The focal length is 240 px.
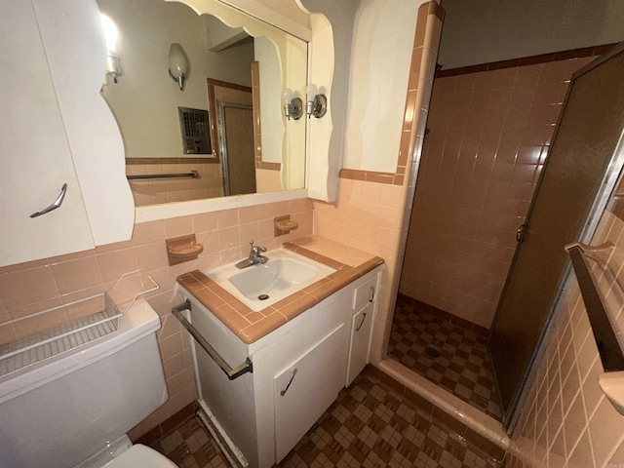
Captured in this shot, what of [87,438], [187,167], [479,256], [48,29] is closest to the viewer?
[48,29]

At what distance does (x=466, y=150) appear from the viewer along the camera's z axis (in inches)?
67.3

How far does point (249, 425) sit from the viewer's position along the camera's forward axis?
2.98ft

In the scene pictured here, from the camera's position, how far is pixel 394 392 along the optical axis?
4.74 feet

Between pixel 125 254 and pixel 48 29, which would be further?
pixel 125 254

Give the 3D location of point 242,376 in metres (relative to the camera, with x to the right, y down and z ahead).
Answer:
(-0.25, 0.50, 0.84)

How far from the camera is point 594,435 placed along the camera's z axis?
0.46 m

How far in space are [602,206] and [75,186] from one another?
1539 mm

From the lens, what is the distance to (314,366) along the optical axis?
1039 millimetres

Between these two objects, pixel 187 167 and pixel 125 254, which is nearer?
pixel 125 254

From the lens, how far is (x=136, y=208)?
2.91ft

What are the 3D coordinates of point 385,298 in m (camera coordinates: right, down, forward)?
(0.42, 0.37, 1.36)

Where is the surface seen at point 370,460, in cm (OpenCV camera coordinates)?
(27, 107, 112)

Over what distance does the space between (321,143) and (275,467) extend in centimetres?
158

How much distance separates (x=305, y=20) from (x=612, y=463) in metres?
1.72

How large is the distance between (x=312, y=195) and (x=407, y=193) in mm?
538

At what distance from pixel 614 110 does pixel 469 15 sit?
1.31 meters

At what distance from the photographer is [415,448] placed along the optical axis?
1174 mm

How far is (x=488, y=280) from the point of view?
178 cm

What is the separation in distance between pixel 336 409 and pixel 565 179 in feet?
5.26

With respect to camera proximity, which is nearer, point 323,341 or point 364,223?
point 323,341

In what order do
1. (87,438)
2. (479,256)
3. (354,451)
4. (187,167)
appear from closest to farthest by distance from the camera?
(87,438) < (354,451) < (187,167) < (479,256)

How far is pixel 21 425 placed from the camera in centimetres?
62
